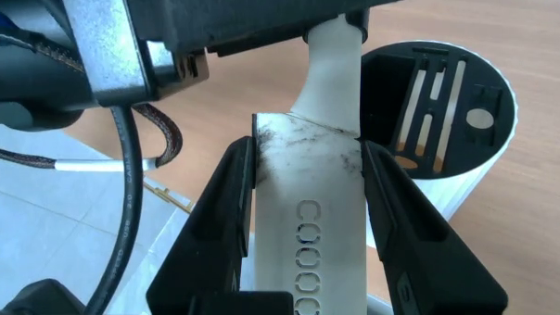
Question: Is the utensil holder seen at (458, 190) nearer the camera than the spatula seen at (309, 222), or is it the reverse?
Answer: The spatula.

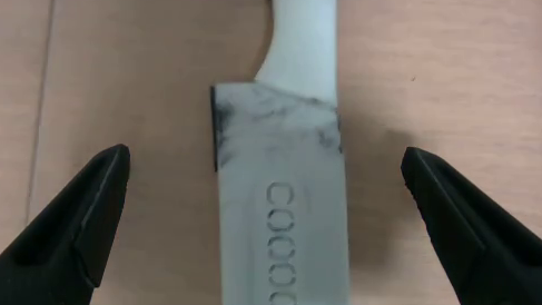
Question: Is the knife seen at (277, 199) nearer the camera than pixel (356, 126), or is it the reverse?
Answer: The knife seen at (277, 199).

